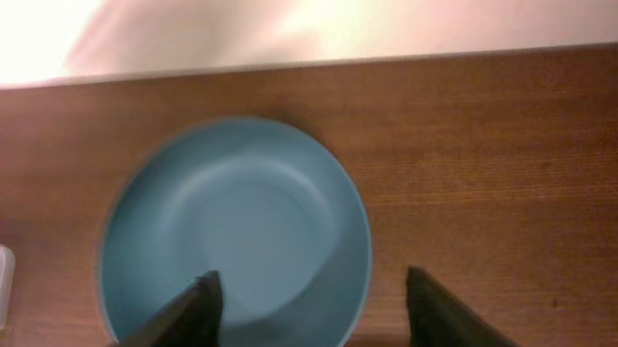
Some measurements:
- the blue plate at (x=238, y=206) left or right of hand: left
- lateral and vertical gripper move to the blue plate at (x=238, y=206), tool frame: left by 6.2 centimetres / down by 7.6 centimetres
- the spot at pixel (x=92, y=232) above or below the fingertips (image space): above
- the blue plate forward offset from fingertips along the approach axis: 17.4 centimetres
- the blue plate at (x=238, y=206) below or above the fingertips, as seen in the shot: above
